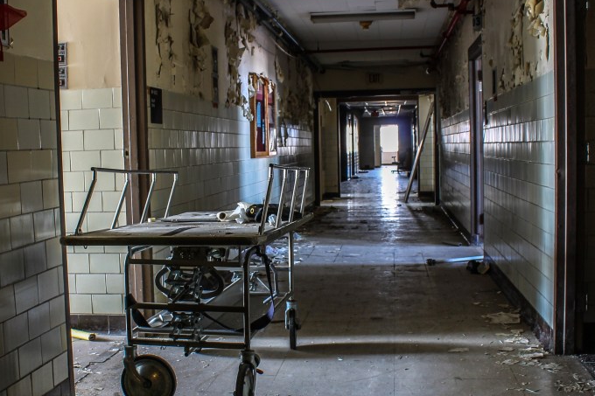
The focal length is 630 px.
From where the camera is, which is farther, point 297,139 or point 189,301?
point 297,139

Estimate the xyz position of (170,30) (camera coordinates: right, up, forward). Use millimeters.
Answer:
(-883, 1166, 4343)

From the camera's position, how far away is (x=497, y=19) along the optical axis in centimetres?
499

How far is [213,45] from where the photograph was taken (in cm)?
542

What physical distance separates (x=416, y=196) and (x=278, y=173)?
6.08m

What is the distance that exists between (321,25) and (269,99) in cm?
129

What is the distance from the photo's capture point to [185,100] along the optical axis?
4.66 m

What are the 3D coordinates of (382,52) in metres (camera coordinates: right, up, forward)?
(1.44, 2.46, 10.56)

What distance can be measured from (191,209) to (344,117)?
1535 cm

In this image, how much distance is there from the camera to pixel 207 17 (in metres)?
4.95

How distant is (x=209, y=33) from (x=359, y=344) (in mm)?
3004

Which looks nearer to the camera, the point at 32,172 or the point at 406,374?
the point at 32,172

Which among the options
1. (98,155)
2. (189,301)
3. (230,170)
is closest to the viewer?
(189,301)

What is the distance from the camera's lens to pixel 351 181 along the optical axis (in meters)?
20.1

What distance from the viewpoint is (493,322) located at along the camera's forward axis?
411cm

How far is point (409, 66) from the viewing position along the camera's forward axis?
38.4ft

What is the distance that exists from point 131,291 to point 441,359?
2006 millimetres

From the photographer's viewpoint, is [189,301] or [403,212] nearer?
[189,301]

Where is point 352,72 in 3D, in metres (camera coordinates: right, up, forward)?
(1.05, 2.41, 11.98)

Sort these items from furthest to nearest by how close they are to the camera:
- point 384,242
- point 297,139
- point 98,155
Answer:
point 297,139 > point 384,242 > point 98,155

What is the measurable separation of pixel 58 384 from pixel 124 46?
6.69 feet

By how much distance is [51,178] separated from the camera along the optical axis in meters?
2.83

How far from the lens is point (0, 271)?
247 centimetres
